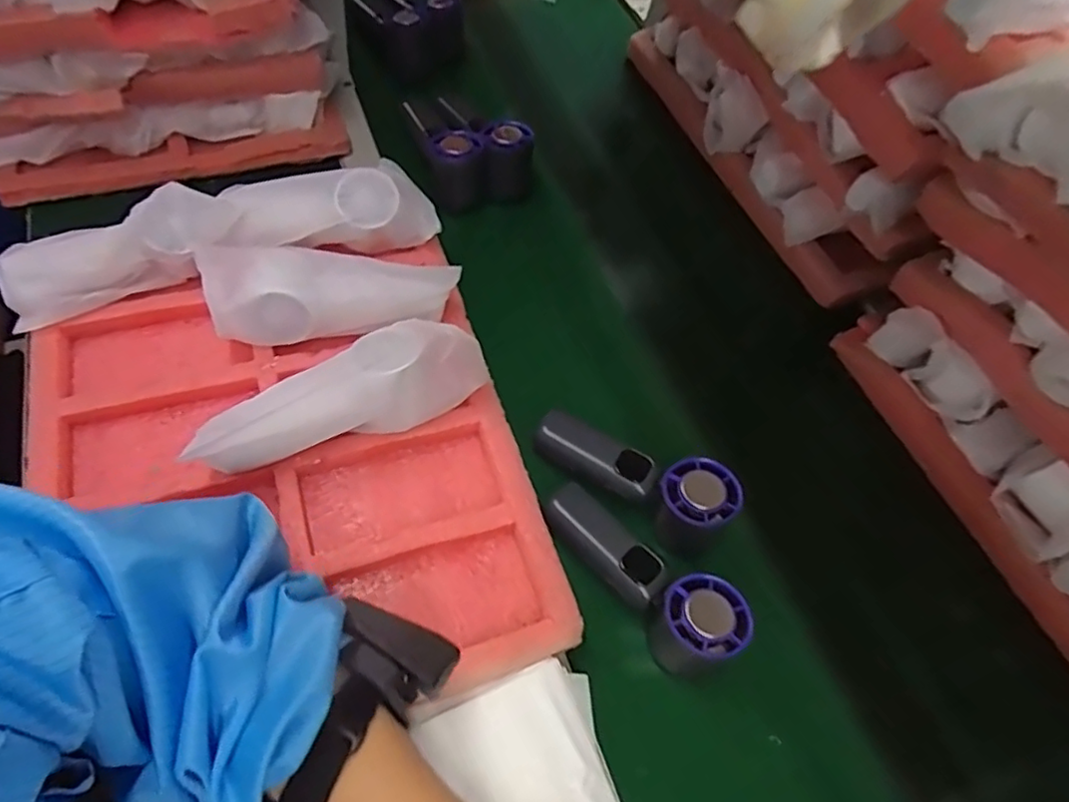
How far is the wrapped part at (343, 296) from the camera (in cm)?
48.2
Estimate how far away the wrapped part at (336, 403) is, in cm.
43.9
